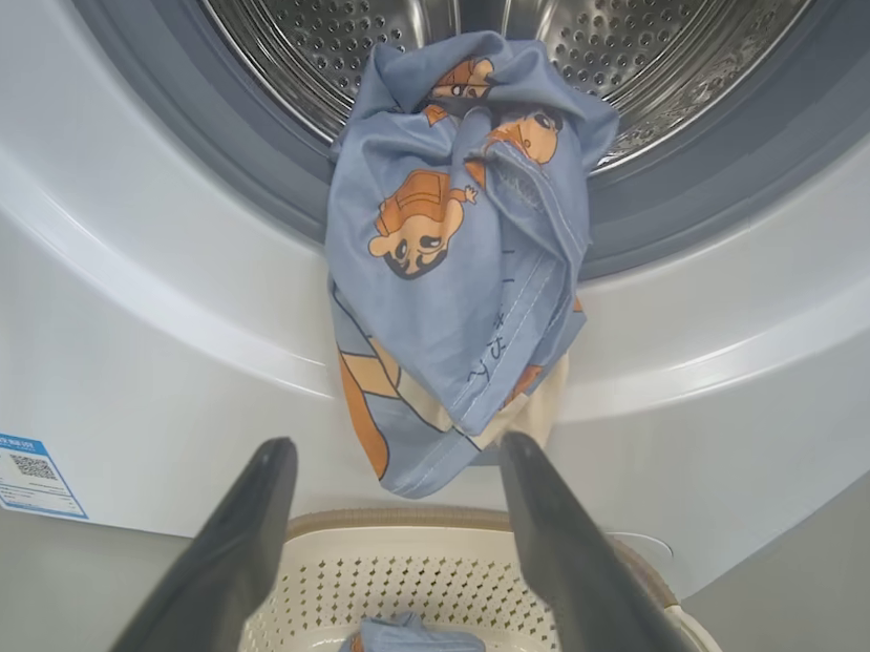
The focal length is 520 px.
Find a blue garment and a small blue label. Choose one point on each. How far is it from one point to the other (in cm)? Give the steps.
Blue garment: pixel (470, 145), depth ~ 20.2 cm
Small blue label: pixel (8, 457), depth ~ 33.7 cm
Difference across the image ~ 32.4 cm
Depth difference = 33.7 - 20.2 = 13.5 cm
Total distance = sqrt(difference across the image**2 + depth difference**2) = sqrt(32.4**2 + 13.5**2) = 35.1 cm
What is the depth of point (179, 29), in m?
0.209
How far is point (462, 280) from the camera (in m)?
0.196
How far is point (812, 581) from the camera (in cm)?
49.8
